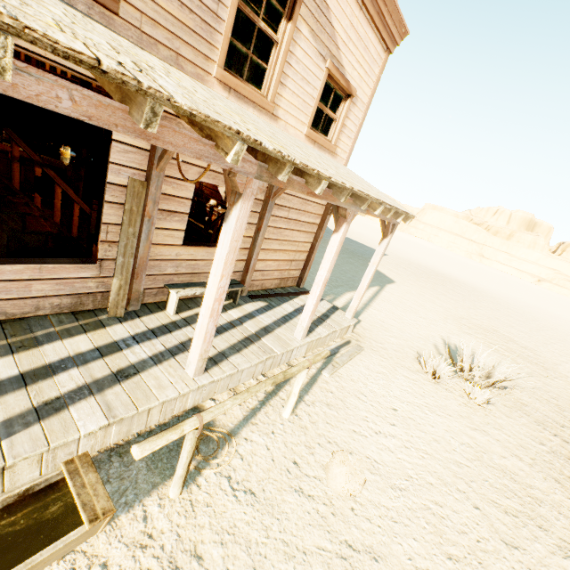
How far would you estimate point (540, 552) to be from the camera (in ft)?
11.8

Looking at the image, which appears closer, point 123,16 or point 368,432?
point 123,16

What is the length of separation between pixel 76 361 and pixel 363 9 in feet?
25.4

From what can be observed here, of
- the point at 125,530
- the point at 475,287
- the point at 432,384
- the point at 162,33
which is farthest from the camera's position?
the point at 475,287

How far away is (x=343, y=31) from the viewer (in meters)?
5.42

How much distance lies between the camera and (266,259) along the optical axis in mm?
6926

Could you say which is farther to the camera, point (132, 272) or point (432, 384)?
point (432, 384)

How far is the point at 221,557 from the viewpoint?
2.50 m

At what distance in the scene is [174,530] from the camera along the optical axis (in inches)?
101

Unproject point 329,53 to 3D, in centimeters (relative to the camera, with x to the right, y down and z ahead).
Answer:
(86, -440, 543)

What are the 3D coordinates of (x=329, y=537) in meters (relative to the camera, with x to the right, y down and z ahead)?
(0.46, 2.60, 2.94)

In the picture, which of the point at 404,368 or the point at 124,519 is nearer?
the point at 124,519

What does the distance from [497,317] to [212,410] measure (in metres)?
19.5

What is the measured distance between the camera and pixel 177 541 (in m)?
2.50

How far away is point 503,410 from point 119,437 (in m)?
7.91

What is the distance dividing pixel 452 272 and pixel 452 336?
84.1 feet

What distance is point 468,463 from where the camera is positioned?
4.63 metres

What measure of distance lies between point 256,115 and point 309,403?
16.1 feet

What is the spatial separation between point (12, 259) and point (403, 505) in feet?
18.7

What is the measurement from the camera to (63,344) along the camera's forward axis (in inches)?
138

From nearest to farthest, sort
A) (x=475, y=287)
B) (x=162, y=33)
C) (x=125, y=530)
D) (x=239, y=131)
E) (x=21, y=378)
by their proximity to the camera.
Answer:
1. (x=239, y=131)
2. (x=125, y=530)
3. (x=21, y=378)
4. (x=162, y=33)
5. (x=475, y=287)

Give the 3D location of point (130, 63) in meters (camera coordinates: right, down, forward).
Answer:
(-1.01, -1.45, 1.87)

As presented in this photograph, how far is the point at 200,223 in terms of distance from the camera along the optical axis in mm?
8109
